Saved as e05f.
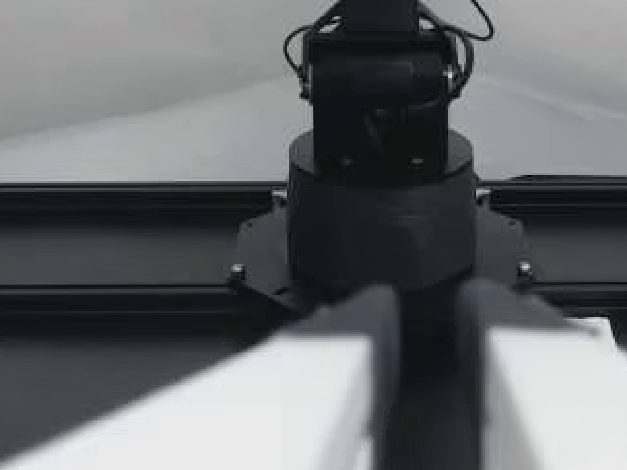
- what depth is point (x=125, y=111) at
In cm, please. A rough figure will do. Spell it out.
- One hundred one centimetres
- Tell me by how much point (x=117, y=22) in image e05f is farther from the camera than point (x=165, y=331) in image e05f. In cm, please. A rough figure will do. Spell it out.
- Twenty-three centimetres
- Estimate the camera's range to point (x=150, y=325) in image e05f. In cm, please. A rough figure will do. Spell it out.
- Seventy-five centimetres
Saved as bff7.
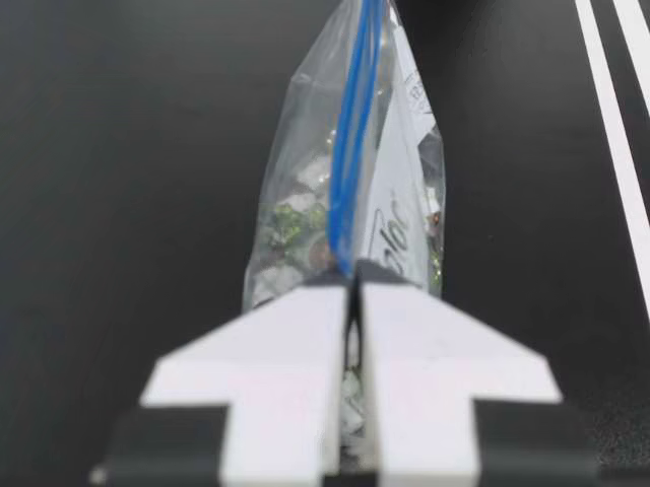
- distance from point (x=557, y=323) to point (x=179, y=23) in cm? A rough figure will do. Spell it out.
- Twenty-eight centimetres
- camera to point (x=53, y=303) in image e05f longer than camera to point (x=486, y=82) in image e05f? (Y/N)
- N
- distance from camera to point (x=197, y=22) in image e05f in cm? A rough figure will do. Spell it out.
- Ninety-eight centimetres
